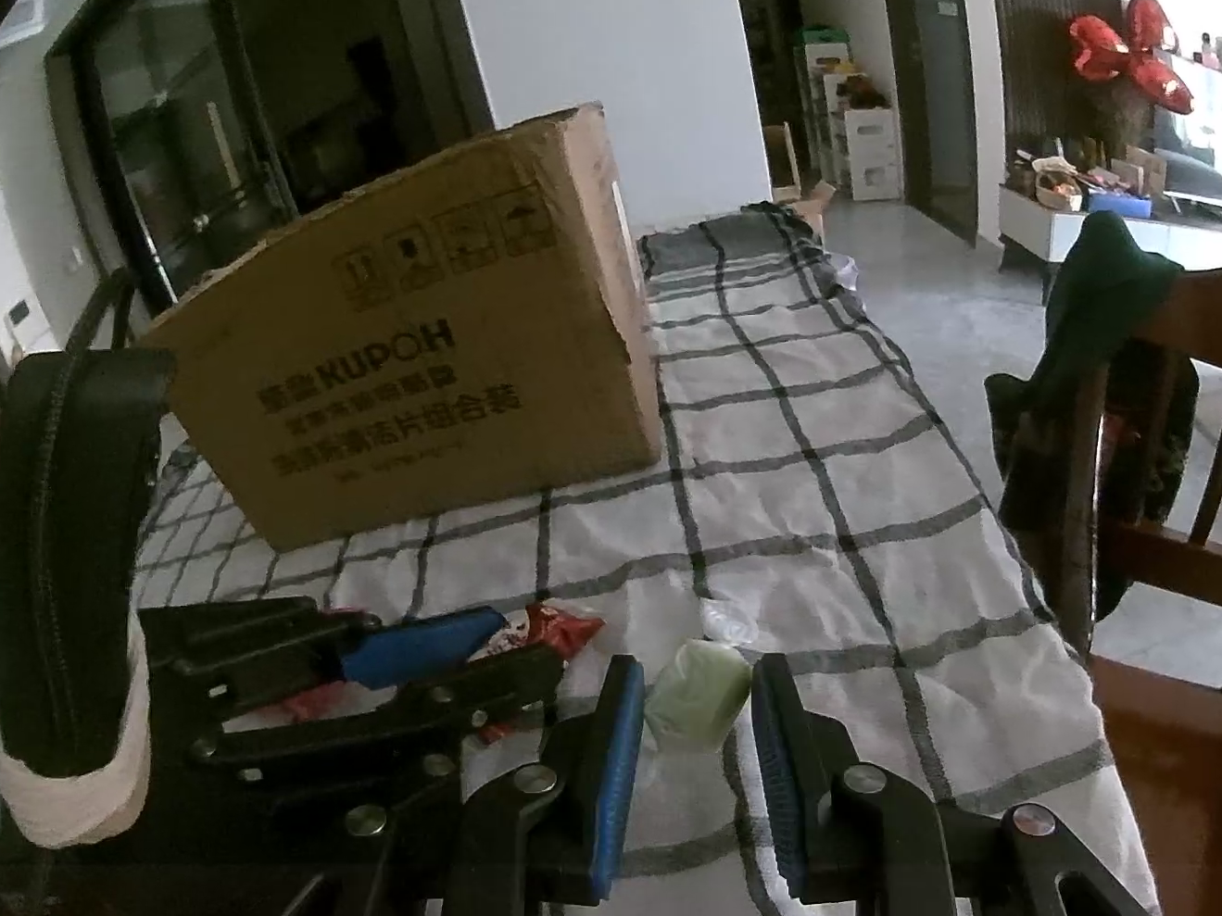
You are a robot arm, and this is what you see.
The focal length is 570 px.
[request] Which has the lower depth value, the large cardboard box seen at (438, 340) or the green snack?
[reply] The green snack
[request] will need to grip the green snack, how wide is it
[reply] Approx. 0.7 in
